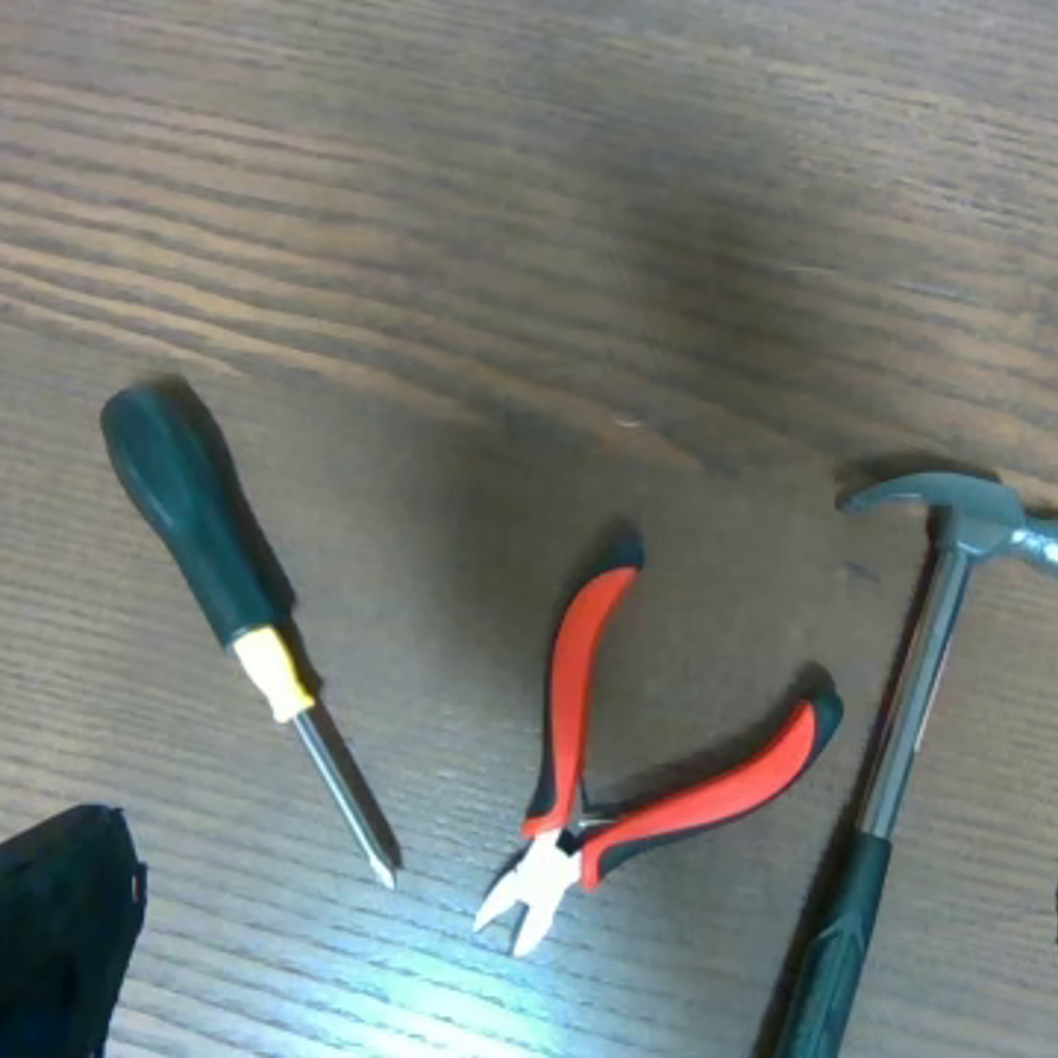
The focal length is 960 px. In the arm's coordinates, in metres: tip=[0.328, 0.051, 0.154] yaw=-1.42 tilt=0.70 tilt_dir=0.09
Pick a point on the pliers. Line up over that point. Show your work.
Pliers: pixel (577, 853)
Where the gripper would land: (568, 804)
Error right in the picture ~ 0.003 m
Error up in the picture ~ -0.013 m
Picture right, in the arm's axes = (cos(yaw), sin(yaw)) = (cos(-1.42), sin(-1.42)) = (0.150, -0.989)
Picture up, in the arm's axes = (-sin(yaw), cos(yaw)) = (0.989, 0.150)
Move = error right * picture right + error up * picture up = 0.003 * (0.150, -0.989) + (-0.013) * (0.989, 0.150) = (-0.012, -0.005) m
Target = tip + move = (0.328, 0.051) + (-0.012, -0.005) = (0.316, 0.046) m
Length of the move = sqrt((-0.012)**2 + (-0.005)**2) = 0.013 m
Lined up already (within 0.02 m)? 0.013 < 0.02, so yes
